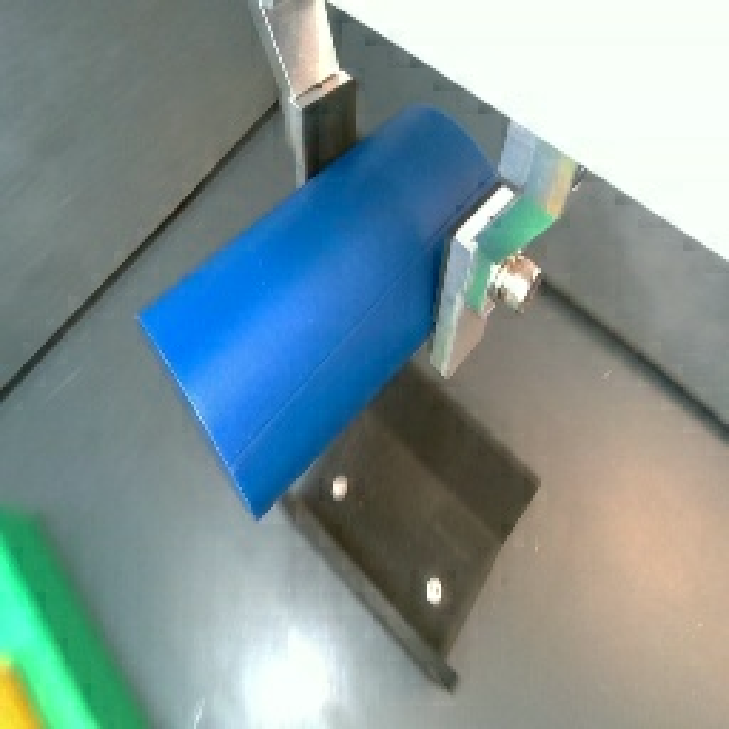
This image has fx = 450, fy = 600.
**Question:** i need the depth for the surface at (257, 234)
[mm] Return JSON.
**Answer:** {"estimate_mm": 127}

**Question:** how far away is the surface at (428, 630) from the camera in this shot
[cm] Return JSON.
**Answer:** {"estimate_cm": 26.7}

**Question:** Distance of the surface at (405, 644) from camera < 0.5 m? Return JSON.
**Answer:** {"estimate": true}

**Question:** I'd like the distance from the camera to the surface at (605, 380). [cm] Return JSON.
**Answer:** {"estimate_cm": 32.4}

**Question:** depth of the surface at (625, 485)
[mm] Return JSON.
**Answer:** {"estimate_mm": 299}

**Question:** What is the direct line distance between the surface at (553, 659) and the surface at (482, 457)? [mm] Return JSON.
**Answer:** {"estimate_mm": 99}

